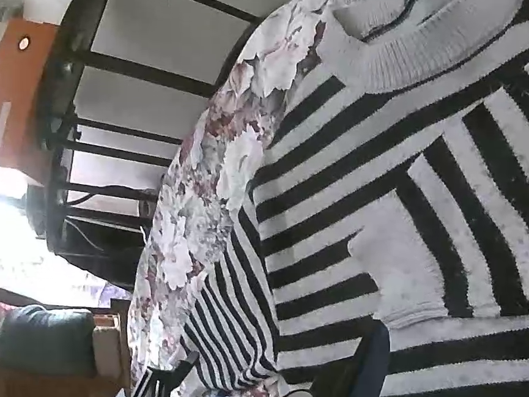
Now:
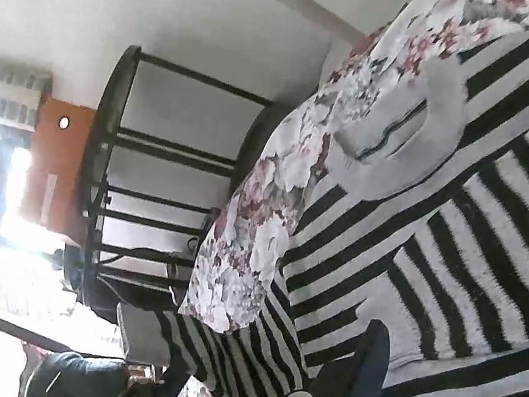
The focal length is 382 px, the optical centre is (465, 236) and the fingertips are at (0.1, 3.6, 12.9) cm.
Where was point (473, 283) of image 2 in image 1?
out of view
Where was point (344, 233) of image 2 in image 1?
[336, 141]
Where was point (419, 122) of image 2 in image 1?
out of view
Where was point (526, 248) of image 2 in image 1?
out of view
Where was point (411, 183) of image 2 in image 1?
[441, 69]
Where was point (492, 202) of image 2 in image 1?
out of view
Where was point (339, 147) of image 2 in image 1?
[339, 26]
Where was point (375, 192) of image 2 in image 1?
[386, 83]
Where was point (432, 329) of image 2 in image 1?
[462, 272]
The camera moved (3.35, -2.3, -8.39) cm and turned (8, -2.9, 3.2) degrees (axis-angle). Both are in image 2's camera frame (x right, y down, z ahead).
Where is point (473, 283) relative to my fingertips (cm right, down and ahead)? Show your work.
Match in image 1: out of view, so can't triangulate
Estimated depth ≈ 24.7 cm
Right of the camera = (x - centre x) · depth / focal length = (473 - 465) · 24.7 / 382 = 0.5 cm
Down from the camera = (y - centre y) · depth / focal length = (283 - 236) · 24.7 / 382 = 3.0 cm
Offset = (right, down, depth) - fingertips = (0.5, 3.0, 24.7) - (0.1, 3.6, 12.9) = (0.4, -0.6, 11.8) cm
Between the fingers? no
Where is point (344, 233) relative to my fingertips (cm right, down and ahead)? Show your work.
Match in image 1: (336, 141)
Lens distortion: too large to triangulate
Estimated depth ≈ 33.3 cm
Right of the camera ≈ -11.0 cm
Down from the camera ≈ -0.3 cm
Offset = (right, down, depth) - fingertips = (-11.0, -0.3, 33.3) - (0.1, 3.6, 12.9) = (-11.1, -3.9, 20.4) cm
Between the fingers? no
